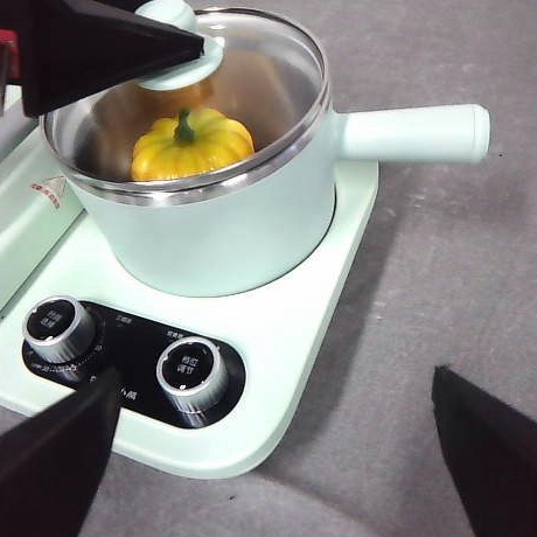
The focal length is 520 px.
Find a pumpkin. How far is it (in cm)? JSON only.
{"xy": [192, 145], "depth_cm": 31.2}
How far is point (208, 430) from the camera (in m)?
0.258
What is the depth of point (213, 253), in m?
0.278
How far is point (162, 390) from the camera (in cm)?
27.2
